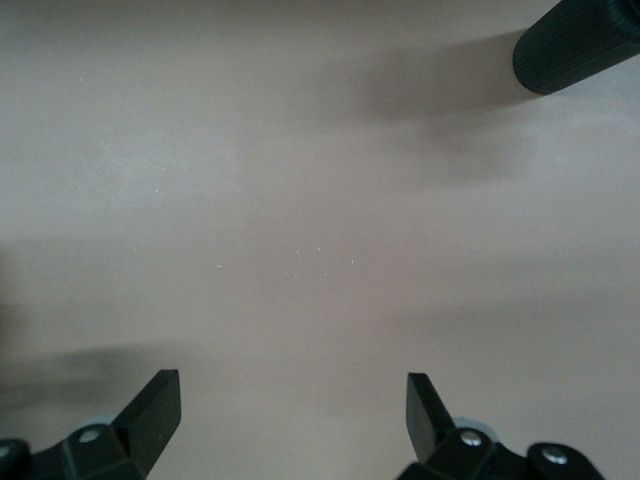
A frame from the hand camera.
Is the black ribbed cylinder at x=583, y=37 right of the gripper or left of it?
right
Which way, up or down in its own camera frame, should the end effector shift to point directly at the black ribbed cylinder at x=583, y=37?
up
Going 400 millimeters along the direction the fingers point: short of the black ribbed cylinder at x=583, y=37 still?
no
